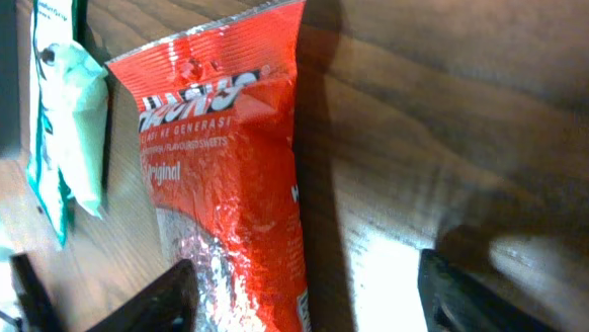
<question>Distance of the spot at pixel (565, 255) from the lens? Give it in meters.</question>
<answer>0.078 m from the camera.</answer>
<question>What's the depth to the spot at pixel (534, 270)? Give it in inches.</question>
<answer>I'd say 3.2 in.</answer>
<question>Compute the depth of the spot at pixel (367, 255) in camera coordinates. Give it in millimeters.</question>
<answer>Looks like 114 mm.</answer>
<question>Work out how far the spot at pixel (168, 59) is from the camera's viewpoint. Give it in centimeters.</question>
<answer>Around 13.5 cm.</answer>
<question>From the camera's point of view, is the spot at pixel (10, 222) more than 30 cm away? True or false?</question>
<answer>True.</answer>
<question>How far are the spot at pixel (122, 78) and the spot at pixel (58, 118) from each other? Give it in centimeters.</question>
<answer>Estimated: 14.5 cm.</answer>
